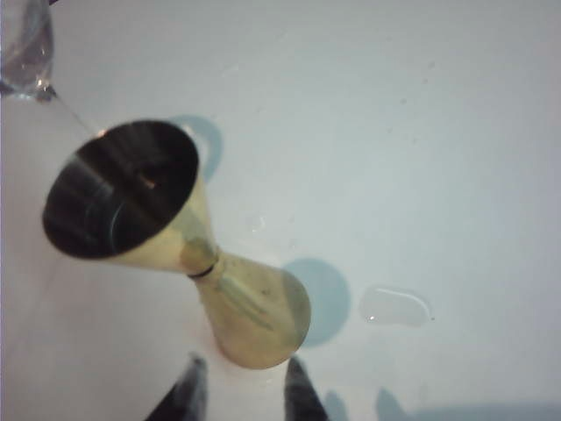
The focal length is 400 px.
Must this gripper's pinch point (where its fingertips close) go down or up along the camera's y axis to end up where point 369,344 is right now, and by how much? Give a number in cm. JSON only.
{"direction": "down", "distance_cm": 2.5}

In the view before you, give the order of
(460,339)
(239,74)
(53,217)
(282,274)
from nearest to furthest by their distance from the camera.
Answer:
(53,217) → (460,339) → (282,274) → (239,74)

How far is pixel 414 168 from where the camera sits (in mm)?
225

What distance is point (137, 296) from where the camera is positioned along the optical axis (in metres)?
0.23

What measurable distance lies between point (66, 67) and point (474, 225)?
0.38 m

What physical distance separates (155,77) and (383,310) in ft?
0.86

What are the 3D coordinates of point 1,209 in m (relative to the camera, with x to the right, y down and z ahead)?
(-0.212, 0.000, 0.299)

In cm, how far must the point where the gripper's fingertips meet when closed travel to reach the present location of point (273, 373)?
10.1

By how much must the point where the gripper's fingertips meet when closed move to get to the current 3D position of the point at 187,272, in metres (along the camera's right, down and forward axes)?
(-0.024, -0.016, 0.036)

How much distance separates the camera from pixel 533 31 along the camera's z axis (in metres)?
0.25

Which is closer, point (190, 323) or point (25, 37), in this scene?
point (25, 37)

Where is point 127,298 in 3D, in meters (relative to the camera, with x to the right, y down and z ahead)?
(-0.091, 0.051, 0.230)

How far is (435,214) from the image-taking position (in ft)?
0.68

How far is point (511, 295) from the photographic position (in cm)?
17.9

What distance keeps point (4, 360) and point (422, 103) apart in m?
0.29

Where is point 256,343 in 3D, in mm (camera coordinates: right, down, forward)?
(-13, 59, 175)

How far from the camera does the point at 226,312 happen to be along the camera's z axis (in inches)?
6.25

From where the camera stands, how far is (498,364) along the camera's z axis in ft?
0.55

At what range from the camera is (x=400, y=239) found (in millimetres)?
206

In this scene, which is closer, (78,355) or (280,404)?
(280,404)

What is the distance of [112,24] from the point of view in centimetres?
39.5

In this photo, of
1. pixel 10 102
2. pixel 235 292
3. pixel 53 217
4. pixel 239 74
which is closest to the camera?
pixel 53 217

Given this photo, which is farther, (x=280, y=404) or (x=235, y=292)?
(x=280, y=404)

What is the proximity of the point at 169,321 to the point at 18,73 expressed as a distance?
0.14 metres

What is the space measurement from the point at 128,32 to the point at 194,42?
83mm

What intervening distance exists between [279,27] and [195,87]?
0.276 ft

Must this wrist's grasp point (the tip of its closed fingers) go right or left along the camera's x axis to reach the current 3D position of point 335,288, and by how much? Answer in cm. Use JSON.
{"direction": "right", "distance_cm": 3.4}
